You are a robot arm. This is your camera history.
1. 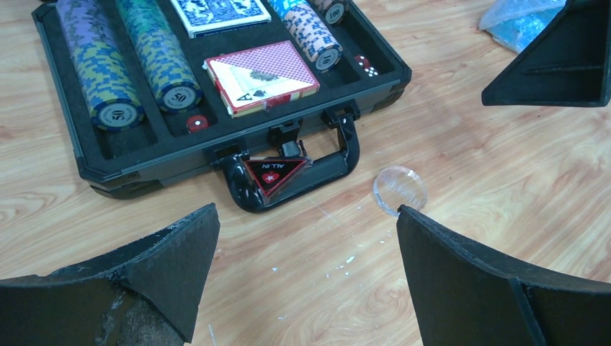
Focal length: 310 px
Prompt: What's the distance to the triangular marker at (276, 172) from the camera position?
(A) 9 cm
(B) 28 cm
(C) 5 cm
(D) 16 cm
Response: (B)

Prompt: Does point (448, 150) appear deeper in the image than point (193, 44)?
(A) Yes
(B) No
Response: (A)

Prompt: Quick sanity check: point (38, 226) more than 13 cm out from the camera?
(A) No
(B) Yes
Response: (B)

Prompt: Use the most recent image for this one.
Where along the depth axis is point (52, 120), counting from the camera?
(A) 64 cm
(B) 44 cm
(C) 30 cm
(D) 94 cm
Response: (C)

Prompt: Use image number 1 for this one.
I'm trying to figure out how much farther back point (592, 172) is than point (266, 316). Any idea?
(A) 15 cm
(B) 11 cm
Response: (A)

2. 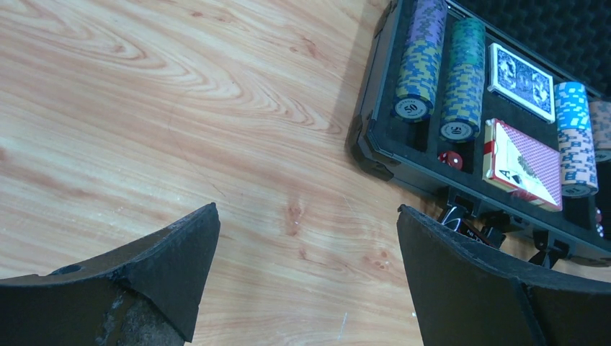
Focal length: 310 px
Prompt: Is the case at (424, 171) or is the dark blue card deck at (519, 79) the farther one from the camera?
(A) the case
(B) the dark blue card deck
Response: (B)

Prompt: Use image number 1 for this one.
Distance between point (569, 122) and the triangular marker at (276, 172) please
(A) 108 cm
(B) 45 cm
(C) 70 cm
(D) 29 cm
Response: (B)

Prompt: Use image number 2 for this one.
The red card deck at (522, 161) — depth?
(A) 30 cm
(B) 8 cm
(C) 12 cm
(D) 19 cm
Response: (A)

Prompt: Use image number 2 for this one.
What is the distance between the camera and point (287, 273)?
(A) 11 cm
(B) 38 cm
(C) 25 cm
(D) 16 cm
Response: (C)

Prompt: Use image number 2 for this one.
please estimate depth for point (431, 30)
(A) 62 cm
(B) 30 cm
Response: (B)

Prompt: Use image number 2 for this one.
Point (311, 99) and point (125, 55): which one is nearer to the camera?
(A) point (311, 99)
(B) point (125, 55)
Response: (B)

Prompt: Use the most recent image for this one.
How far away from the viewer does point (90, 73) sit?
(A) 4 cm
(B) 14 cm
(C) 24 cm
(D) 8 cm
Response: (C)

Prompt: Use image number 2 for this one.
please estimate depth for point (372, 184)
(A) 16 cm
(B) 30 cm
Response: (B)

